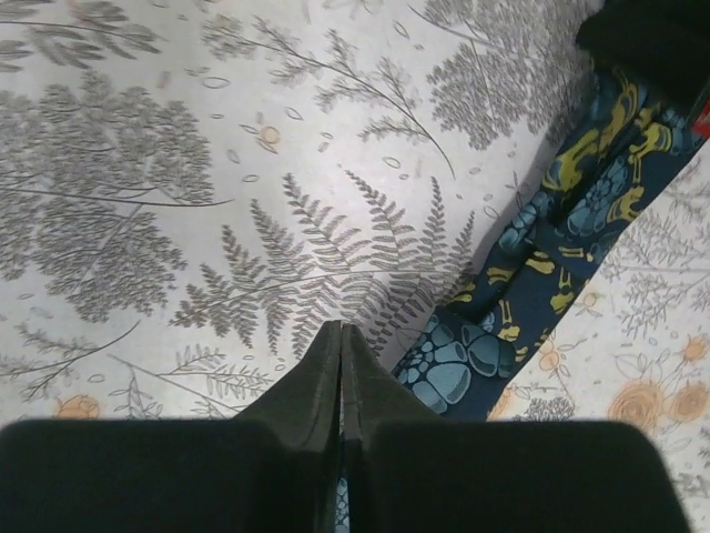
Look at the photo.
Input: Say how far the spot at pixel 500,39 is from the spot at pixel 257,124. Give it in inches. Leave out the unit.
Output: 5
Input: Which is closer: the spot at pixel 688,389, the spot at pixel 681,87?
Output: spot at pixel 681,87
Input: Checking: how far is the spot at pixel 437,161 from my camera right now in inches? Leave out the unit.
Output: 9
